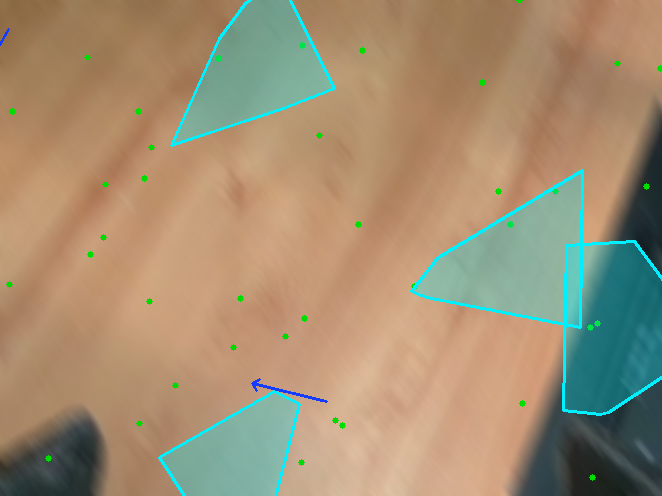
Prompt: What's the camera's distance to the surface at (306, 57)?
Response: 52.1 cm

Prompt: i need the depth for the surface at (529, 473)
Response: 43.5 cm

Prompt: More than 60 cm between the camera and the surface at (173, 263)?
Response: nope

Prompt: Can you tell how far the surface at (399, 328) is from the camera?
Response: 45.3 cm

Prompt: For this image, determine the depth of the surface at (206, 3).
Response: 52.4 cm

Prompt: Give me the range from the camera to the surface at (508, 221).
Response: 49.8 cm

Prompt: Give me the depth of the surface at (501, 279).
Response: 47.9 cm

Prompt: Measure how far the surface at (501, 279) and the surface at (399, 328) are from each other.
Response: 7.0 cm

